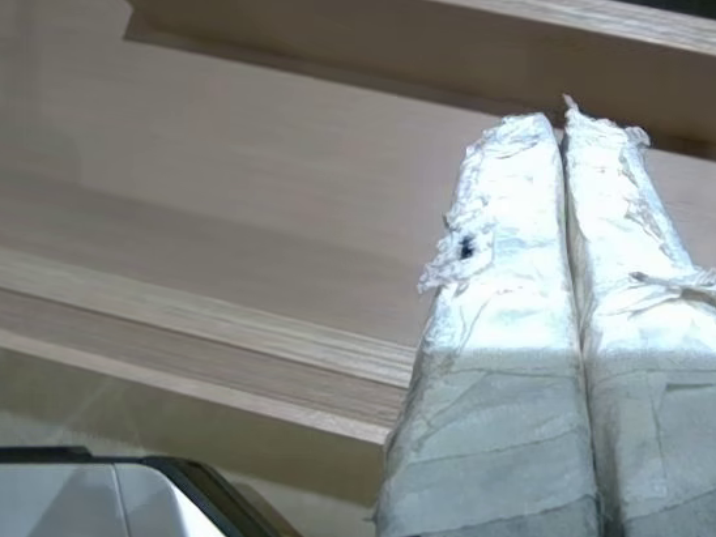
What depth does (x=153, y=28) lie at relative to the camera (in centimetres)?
53.8

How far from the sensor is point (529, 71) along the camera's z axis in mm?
442

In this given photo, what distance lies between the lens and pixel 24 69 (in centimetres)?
55.3

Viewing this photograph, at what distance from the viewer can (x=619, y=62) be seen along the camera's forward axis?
15.80 inches

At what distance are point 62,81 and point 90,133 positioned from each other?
42mm

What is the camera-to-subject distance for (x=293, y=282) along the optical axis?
1.640 feet

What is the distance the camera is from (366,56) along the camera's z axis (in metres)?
0.485

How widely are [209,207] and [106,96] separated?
0.331 feet

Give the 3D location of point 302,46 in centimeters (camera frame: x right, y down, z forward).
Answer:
(-3.2, -13.3, 50.0)

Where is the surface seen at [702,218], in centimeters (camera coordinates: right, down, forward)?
(20.2, -2.8, 46.2)

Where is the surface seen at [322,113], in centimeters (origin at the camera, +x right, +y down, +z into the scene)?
(-2.0, -9.5, 51.1)

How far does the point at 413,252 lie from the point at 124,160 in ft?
0.615

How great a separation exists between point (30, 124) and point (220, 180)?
12.9 cm

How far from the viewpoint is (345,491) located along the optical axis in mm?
701

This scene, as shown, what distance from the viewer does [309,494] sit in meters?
0.694

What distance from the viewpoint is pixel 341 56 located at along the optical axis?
0.496 meters
